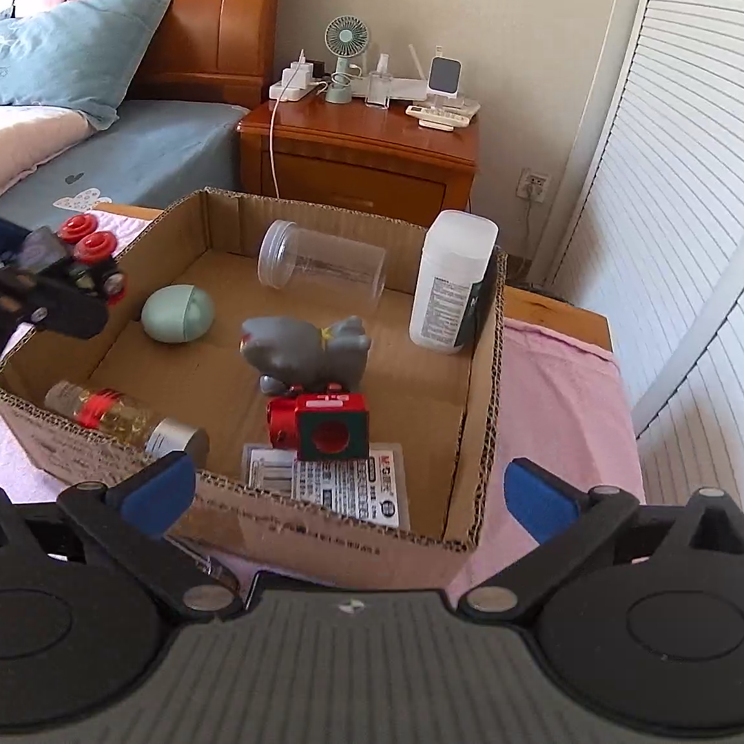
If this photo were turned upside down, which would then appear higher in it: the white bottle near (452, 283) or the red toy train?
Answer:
the red toy train
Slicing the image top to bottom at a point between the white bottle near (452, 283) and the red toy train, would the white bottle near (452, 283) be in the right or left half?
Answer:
right
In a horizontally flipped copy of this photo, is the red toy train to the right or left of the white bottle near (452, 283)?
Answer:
right
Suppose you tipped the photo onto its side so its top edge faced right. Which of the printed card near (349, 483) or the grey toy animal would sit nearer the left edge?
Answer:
the printed card
